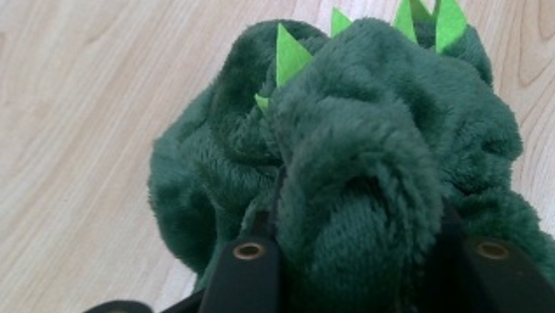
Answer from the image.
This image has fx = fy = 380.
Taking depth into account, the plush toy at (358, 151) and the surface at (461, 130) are 0.037 m apart.
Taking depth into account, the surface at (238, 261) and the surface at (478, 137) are 0.066 m apart.
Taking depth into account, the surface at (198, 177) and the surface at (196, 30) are 0.110 m apart.
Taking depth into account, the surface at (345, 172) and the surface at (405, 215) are 0.014 m apart.
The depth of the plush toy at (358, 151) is 0.072 m.
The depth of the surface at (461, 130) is 0.092 m.
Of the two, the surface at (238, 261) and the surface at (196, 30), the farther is the surface at (196, 30).
